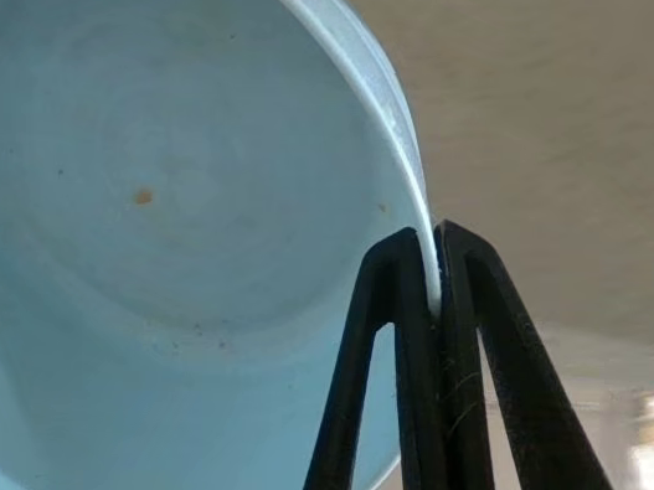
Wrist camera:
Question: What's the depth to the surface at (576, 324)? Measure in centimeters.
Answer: 33.4

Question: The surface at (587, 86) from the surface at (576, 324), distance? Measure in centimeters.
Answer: 10.4

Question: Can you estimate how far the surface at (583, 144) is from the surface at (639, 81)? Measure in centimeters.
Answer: 3.8

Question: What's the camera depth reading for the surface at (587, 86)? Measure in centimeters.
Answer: 34.5

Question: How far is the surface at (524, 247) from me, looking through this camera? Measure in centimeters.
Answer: 33.5

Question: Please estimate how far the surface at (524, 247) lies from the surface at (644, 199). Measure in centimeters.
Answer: 5.7

